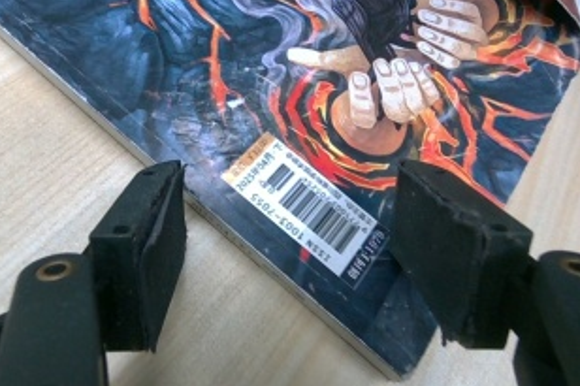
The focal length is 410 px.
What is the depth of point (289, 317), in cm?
11.7
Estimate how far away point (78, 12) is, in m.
0.12
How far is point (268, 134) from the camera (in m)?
0.11
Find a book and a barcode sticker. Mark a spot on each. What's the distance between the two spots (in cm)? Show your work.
Book: at (221, 44), depth ≈ 12.3 cm
Barcode sticker: at (289, 193), depth ≈ 10.4 cm
Gap in the image plane ≈ 4.7 cm
Depth gap = 12.3 − 10.4 = 1.9 cm
Straight-line distance = √(gap in the image plane² + depth gap²) = √(4.7² + 1.9²) = 5.1 cm
